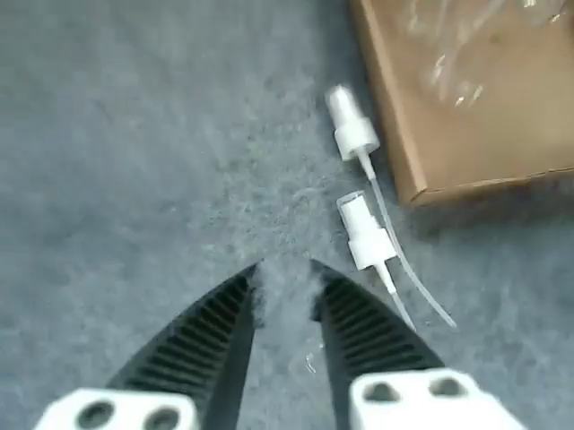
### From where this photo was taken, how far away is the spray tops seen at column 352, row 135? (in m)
0.224 m

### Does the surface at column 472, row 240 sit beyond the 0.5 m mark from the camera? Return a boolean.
false

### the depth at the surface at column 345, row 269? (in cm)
23.0 cm

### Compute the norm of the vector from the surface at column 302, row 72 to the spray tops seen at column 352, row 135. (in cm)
6.1 cm

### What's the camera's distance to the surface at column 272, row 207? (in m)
0.239 m

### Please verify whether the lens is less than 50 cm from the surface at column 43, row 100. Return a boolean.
true

